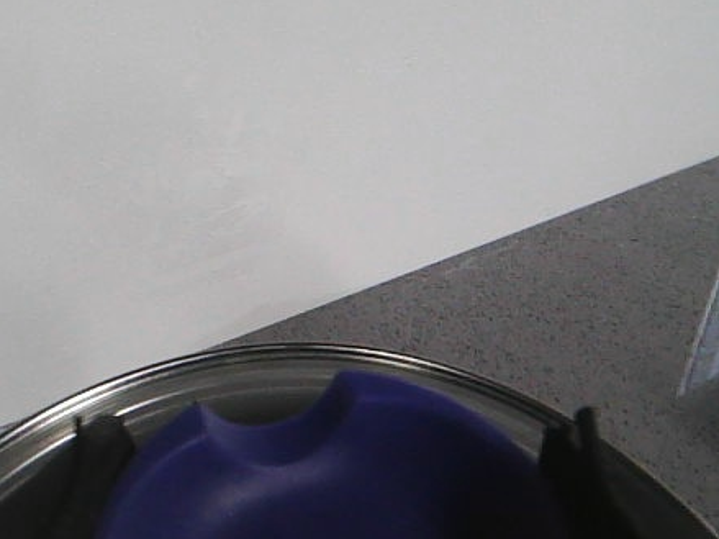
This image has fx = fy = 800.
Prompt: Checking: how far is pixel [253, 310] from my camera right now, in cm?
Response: 45.7 centimeters

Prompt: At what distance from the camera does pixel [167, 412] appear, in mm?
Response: 157 millimeters

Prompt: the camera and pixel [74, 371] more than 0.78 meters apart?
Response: No

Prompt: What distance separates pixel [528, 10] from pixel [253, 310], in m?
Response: 0.233 meters

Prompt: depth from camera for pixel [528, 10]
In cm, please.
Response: 46.2 centimeters

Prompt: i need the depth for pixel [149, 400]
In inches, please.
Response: 6.2 inches

